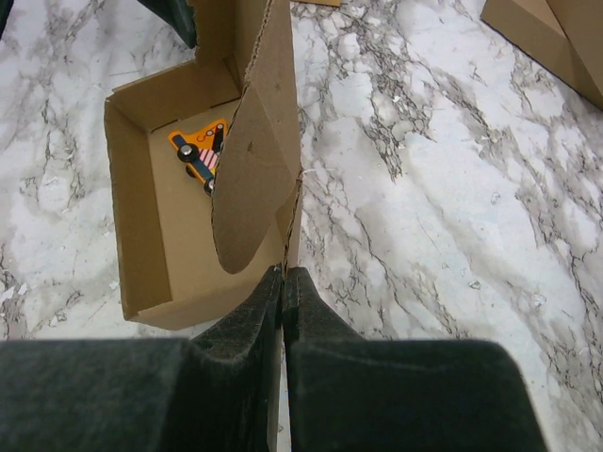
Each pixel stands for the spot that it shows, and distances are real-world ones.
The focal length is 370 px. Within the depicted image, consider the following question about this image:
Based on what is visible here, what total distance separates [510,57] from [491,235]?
0.206 metres

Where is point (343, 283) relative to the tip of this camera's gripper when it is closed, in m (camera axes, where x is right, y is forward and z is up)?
(0.036, 0.122, -0.023)

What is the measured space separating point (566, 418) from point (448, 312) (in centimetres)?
9.3

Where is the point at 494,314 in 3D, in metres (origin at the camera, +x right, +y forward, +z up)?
(0.135, 0.260, -0.062)

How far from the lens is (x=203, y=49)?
275 mm

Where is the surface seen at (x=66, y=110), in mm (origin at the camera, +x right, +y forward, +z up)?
(-224, 347, 111)

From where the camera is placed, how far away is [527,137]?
1.074 feet

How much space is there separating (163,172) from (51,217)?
0.096 meters

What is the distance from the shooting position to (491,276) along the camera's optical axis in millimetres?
273

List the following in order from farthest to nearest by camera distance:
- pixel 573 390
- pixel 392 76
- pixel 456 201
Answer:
pixel 392 76 > pixel 456 201 > pixel 573 390

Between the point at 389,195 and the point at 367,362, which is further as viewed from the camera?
the point at 389,195

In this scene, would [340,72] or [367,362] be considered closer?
[367,362]

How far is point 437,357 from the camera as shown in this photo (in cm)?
3.3

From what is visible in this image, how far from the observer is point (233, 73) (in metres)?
0.305

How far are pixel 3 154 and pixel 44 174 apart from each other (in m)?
0.049

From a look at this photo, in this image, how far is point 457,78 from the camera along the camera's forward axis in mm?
359

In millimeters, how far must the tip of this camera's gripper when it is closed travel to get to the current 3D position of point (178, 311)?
100

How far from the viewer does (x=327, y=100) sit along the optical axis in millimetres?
348

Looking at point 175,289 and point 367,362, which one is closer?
point 367,362

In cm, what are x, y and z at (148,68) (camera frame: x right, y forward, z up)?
(-15.5, 36.9, 16.0)

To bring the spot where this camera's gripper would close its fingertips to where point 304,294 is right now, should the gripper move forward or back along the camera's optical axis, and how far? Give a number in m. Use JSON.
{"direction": "back", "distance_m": 0.039}

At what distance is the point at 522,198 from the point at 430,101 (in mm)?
121

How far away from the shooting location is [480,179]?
1.013 ft

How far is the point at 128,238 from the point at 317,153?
166mm

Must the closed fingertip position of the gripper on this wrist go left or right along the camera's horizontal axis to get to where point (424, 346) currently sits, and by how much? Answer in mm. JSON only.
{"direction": "right", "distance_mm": 18}

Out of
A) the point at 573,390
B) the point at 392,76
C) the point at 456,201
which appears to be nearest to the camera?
the point at 573,390

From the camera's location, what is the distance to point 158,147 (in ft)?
1.048
